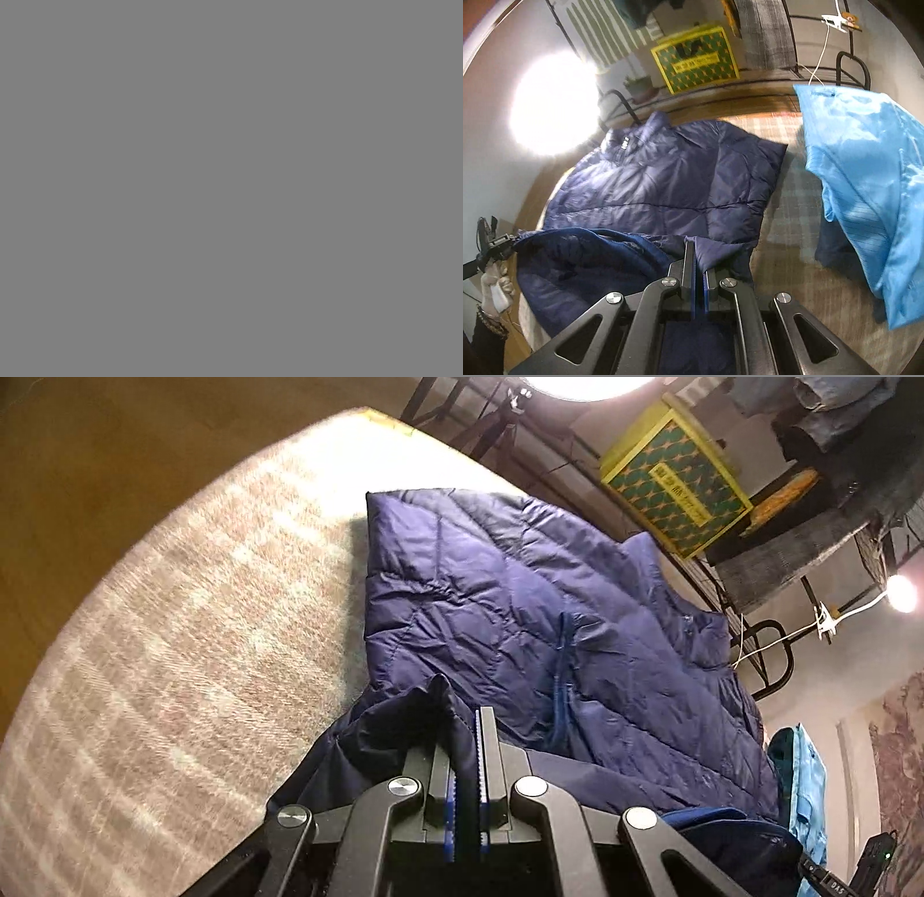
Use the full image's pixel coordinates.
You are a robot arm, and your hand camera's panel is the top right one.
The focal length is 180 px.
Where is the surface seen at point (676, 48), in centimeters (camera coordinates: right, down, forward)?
(-7.8, -63.0, 54.3)

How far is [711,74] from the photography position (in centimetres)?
63.8

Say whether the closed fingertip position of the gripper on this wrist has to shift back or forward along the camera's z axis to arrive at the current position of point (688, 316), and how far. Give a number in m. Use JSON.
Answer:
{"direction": "back", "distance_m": 0.063}

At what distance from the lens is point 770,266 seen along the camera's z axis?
0.166m

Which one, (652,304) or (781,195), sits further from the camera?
(781,195)

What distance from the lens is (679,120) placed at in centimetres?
98.7

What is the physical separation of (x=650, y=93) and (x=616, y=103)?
28.3cm

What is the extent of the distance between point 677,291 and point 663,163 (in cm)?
24.1

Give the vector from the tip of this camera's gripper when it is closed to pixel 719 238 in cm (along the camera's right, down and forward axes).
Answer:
(2.3, 0.4, 4.8)

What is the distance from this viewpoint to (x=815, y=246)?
158mm

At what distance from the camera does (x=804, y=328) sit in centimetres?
4.7

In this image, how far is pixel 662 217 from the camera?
0.774 feet

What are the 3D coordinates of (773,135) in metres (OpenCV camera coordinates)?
(0.134, -0.109, 0.273)

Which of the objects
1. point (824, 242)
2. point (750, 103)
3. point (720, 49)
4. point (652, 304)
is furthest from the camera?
point (750, 103)

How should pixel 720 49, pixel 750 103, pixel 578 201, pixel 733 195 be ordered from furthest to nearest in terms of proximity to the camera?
pixel 750 103, pixel 720 49, pixel 578 201, pixel 733 195

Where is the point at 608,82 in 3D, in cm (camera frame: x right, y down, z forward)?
(-51.1, -68.4, 78.5)

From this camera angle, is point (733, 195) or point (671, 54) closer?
point (733, 195)

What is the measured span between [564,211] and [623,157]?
8.23 inches

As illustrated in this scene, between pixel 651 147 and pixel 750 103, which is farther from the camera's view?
pixel 750 103

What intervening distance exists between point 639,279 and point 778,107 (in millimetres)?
1025

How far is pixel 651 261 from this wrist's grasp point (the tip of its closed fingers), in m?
0.053

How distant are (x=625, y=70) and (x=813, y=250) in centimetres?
107.8

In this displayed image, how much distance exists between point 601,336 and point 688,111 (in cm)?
114.5

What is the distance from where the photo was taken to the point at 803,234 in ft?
0.560

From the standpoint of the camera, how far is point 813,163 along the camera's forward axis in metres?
0.130

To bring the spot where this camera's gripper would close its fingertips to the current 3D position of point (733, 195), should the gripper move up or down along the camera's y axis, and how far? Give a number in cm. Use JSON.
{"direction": "up", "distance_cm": 4.0}

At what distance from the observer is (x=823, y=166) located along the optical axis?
0.123m
